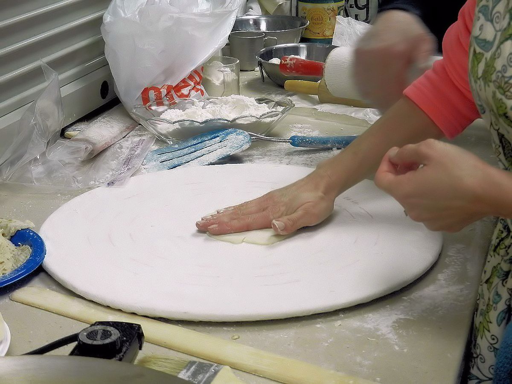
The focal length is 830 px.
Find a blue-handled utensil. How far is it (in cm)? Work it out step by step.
Pixel: (227, 148)
Endpoints: (145, 157), (356, 135)
Apparent size = sqrt((356 - 145)^2 + (157 - 135)^2) = 212 px
Actual size ≈ 31.8 cm
Depth = focal length * actual size / apparent size = 830 * 31.8 / 212 = 124.5 cm
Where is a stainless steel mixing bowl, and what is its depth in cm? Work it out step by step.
Pixel: (289, 50)
Endpoints: (259, 66), (337, 46)
Apparent size = sqrt((337 - 259)^2 + (66 - 46)^2) = 81 px
Actual size ≈ 15.6 cm
Depth = focal length * actual size / apparent size = 830 * 15.6 / 81 = 159.9 cm
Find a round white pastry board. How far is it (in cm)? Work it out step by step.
Pixel: (222, 274)
Endpoints: (46, 243), (437, 253)
Apparent size = sqrt((437 - 46)^2 + (253 - 243)^2) = 391 px
Actual size ≈ 46.8 cm
Depth = focal length * actual size / apparent size = 830 * 46.8 / 391 = 99.3 cm
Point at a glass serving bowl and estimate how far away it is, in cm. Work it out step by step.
Pixel: (204, 126)
Endpoints: (138, 120), (294, 105)
Apparent size = sqrt((294 - 138)^2 + (120 - 105)^2) = 157 px
Actual size ≈ 24.6 cm
Depth = focal length * actual size / apparent size = 830 * 24.6 / 157 = 130.1 cm
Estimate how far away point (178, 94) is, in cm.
138.7
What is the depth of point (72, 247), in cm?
100.8
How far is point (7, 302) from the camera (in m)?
0.94
